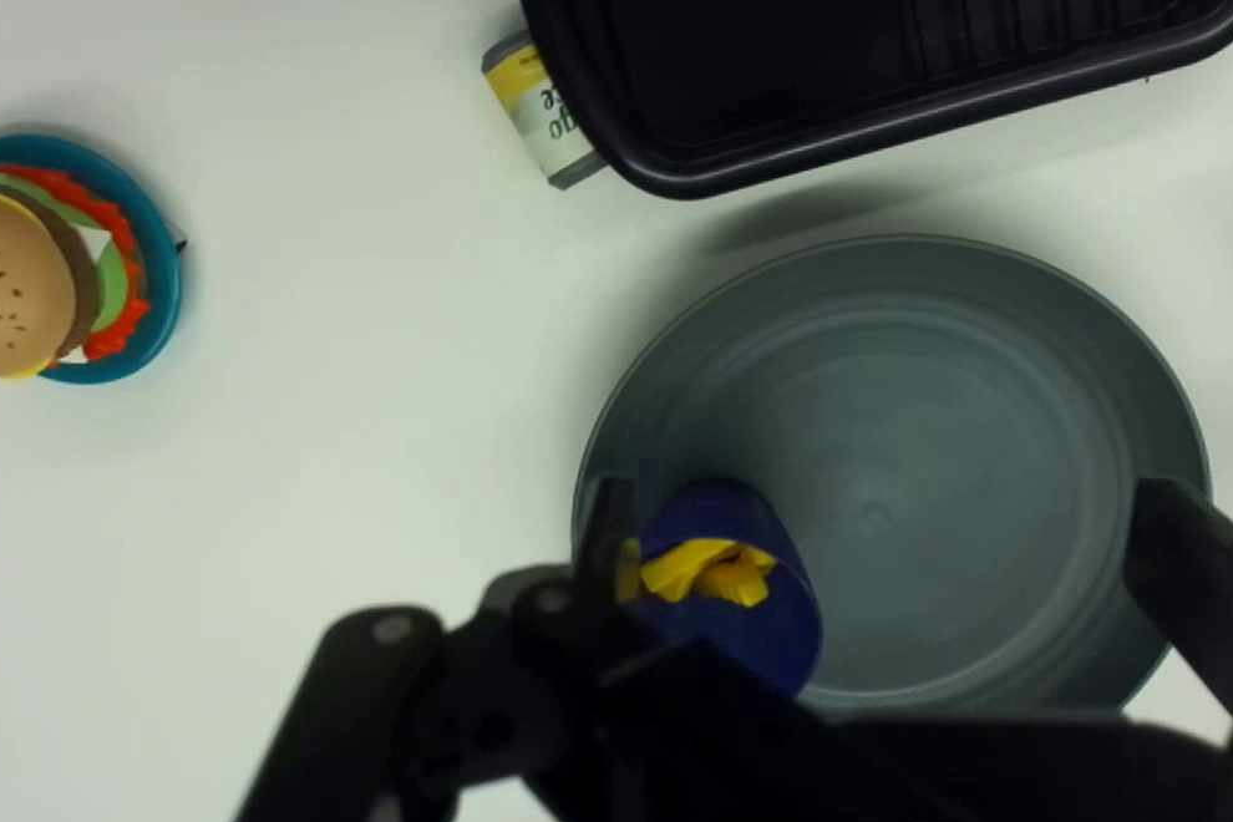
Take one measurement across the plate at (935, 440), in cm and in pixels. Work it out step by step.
True size ≈ 23.7 cm
Opposite edges: (700, 299), (1162, 658)
Apparent size = √((1162 - 700)² + (658 - 299)²) = 585 px
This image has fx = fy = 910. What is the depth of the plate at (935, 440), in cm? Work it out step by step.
Depth = focal length × true size / apparent size = 910 × 23.7 / 585 = 36.9 cm
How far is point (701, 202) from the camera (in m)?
0.35
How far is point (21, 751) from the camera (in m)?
0.44
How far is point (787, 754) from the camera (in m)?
0.08
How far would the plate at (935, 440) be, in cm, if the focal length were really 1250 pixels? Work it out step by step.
Depth = focal length × true size / apparent size = 1250 × 23.7 / 585 = 50.6 cm
